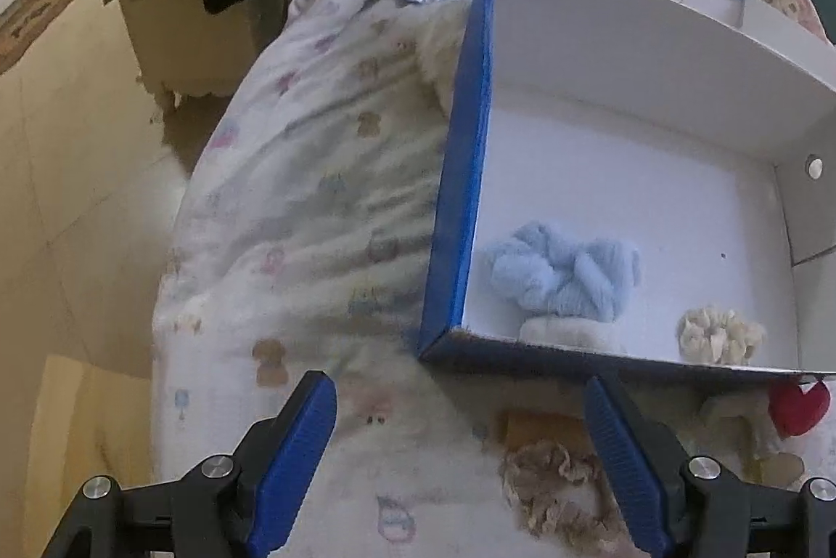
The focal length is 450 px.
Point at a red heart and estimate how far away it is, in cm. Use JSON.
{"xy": [793, 411], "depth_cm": 26.9}
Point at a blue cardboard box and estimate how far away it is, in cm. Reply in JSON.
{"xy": [632, 96], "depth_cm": 33.1}
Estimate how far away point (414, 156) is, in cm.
33.3
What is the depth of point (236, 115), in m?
0.315
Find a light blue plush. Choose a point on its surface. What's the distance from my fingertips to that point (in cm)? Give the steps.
Where the fingertips would meet: pixel (459, 374), depth ≈ 13.1 cm
Light blue plush: pixel (543, 270), depth ≈ 25.8 cm
Ahead = object depth − fingertip depth = 25.8 − 13.1 = 12.7 cm
Right of the fingertips ≈ 4.9 cm
Down from the fingertips ≈ -2.8 cm
Straight-line distance = √(ahead² + right² + down²) = √(12.7² + 4.9² + (-2.8)²) = 13.9 cm
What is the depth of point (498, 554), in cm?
20.6
